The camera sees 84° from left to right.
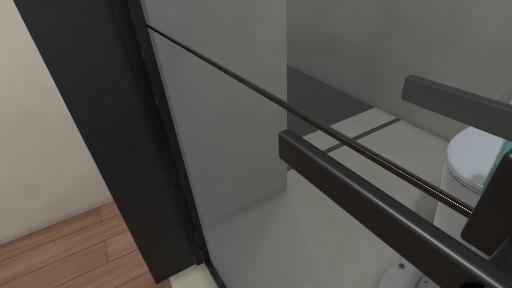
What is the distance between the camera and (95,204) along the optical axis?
1566 mm

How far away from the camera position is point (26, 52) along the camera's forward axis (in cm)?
110.9

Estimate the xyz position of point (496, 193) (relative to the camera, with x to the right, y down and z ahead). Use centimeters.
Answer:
(11.1, 2.3, 13.2)

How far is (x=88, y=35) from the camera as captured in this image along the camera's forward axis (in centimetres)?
66.3

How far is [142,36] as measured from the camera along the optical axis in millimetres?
677

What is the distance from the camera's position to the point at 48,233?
1451 mm

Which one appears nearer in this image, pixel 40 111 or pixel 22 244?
pixel 40 111

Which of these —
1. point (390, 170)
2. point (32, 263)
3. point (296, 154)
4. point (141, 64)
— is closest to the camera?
point (296, 154)

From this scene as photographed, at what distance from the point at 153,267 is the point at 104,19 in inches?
35.89

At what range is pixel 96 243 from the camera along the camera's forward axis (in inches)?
54.40

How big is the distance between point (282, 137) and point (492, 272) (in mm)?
114

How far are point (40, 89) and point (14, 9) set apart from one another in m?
0.302

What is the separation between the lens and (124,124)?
31.68 inches

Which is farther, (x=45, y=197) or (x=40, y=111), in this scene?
(x=45, y=197)

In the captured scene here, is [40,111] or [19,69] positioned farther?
[40,111]

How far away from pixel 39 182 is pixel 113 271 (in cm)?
56.3

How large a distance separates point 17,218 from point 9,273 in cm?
25.0

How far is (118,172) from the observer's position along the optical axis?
86.6 centimetres

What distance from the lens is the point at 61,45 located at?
25.46 inches

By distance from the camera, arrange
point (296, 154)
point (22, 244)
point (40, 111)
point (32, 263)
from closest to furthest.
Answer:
point (296, 154), point (40, 111), point (32, 263), point (22, 244)

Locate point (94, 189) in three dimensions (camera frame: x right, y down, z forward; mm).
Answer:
(-856, 241, 1521)

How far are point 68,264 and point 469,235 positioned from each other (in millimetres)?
1577

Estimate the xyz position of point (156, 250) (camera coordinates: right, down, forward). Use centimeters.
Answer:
(-38.2, 40.8, 110.1)
